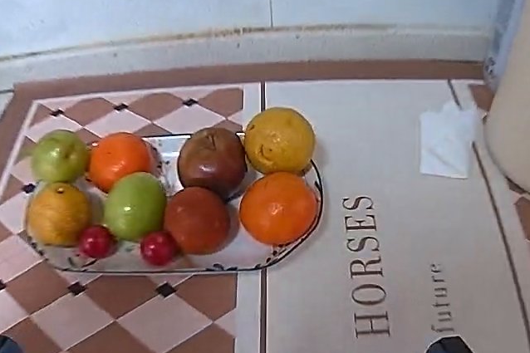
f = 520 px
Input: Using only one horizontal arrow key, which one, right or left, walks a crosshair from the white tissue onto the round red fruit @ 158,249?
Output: left
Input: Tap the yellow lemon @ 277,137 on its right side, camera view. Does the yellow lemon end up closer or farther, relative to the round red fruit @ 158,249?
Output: closer
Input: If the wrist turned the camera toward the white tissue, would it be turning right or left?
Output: right
